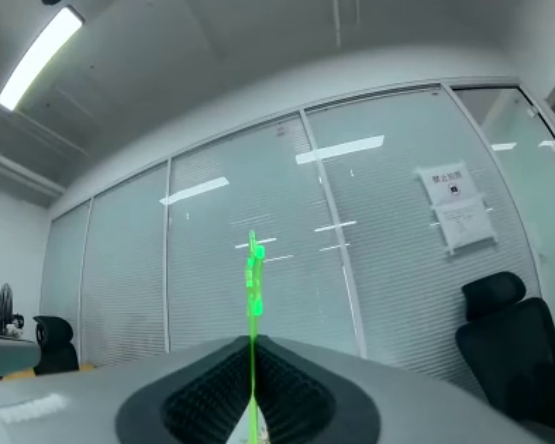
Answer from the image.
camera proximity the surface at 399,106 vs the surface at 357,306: The surface at 357,306.
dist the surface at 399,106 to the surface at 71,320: 3.37 meters.
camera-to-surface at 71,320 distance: 1.41 meters.
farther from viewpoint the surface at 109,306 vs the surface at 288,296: The surface at 109,306.
